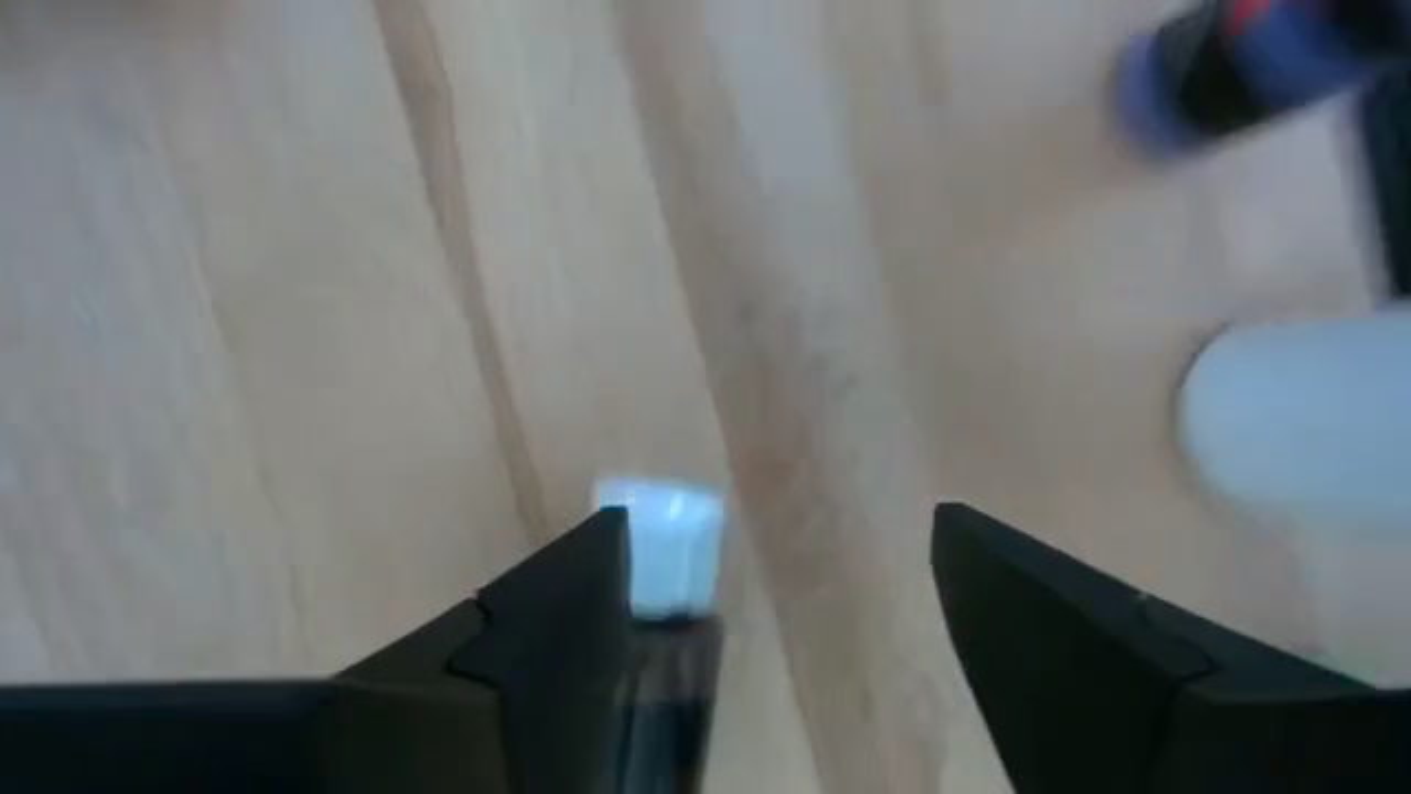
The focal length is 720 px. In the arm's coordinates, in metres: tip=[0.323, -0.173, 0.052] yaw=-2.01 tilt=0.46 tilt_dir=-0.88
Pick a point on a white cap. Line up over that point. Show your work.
White cap: pixel (658, 543)
Where the gripper would land: (708, 502)
Error right in the image ≈ -0.012 m
Error up in the image ≈ -0.009 m
Image right, in the arm's axes = (cos(yaw), sin(yaw)) = (cos(-2.01), sin(-2.01)) = (-0.425, -0.905)
Image up, in the arm's axes = (-sin(yaw), cos(yaw)) = (0.905, -0.425)
Move = error right * image right + error up * image up = -0.012 * (-0.425, -0.905) + (-0.009) * (0.905, -0.425) = (-0.003, 0.015) m
Target = tip + move = (0.323, -0.173) + (-0.003, 0.015) = (0.320, -0.158) m
Distance to move = sqrt((-0.003)^2 + 0.015^2) = 0.015 m
Lined up before the move (within 0.02 m)? 0.015 < 0.02, so yes
